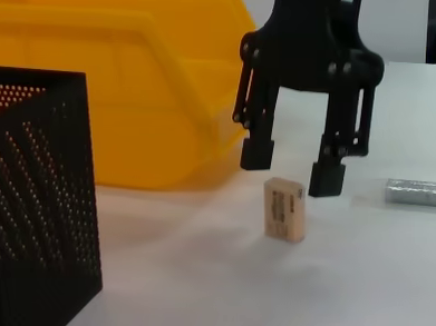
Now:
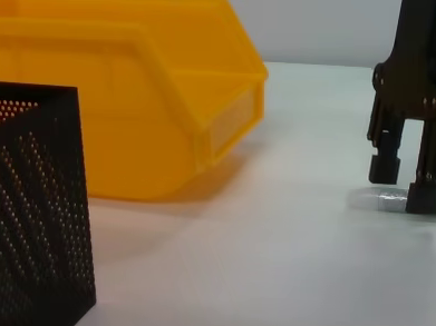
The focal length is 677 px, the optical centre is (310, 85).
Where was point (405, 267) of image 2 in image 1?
[412, 258]
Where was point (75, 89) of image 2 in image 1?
[83, 75]
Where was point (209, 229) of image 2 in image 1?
[215, 218]
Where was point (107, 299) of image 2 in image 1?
[113, 286]
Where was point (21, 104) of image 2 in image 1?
[29, 89]
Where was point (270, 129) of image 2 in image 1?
[278, 120]
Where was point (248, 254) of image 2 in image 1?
[254, 242]
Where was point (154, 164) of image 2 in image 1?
[161, 152]
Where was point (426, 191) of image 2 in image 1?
moved
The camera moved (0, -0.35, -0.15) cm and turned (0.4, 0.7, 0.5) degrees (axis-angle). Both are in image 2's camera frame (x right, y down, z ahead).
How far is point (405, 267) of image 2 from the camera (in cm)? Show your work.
Match in image 1: (412, 258)
Lens distortion: small
With the camera's turn undone = (412, 258) rotated by (-0.4, -0.7, -0.5) degrees = (405, 262)
Parallax in y = 262 - 267 = -5 px, too small to triangulate
Depth ≈ 37.0 cm
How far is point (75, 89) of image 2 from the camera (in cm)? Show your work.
Match in image 1: (83, 75)
Lens distortion: small
With the camera's turn undone = (83, 75) rotated by (-0.4, -0.7, -0.5) degrees = (74, 82)
Parallax in y = 82 - 89 = -7 px, too small to triangulate
Depth ≈ 30.3 cm
